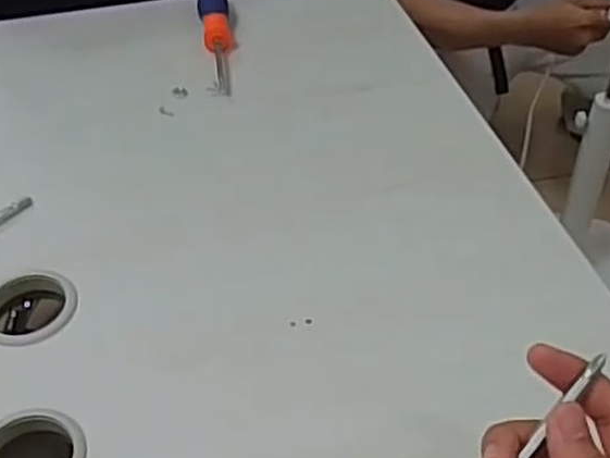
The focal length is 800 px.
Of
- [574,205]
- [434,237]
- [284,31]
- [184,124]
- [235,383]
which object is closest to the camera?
[235,383]

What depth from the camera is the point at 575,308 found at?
54.9 centimetres

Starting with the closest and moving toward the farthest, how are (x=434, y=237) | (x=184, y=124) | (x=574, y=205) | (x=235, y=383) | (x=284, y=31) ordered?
(x=235, y=383) < (x=434, y=237) < (x=184, y=124) < (x=284, y=31) < (x=574, y=205)

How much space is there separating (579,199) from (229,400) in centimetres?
92.5

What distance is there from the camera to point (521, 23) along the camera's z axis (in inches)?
44.45

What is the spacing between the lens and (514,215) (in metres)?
0.588

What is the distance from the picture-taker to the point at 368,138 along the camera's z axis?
0.659 metres

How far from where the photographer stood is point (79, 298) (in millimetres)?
548

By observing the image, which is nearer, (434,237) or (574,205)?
(434,237)

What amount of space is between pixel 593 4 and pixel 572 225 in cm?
36.0

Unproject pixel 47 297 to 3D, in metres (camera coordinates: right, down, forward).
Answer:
(-0.177, 0.047, 0.545)

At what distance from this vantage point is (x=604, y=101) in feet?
4.013

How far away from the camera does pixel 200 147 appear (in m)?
0.666

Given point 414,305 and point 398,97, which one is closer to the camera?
point 414,305

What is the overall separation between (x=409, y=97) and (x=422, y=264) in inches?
7.50

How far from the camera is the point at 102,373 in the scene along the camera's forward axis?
1.710 feet

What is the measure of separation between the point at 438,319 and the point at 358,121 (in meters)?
0.203

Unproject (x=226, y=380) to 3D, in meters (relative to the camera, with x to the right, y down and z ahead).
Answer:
(-0.051, 0.099, 0.524)

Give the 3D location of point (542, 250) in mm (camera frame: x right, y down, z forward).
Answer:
(167, 15, 573)

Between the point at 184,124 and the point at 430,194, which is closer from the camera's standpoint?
the point at 430,194

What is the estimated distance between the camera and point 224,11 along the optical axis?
0.794 m

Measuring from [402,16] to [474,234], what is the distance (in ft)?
1.028

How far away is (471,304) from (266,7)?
411 millimetres
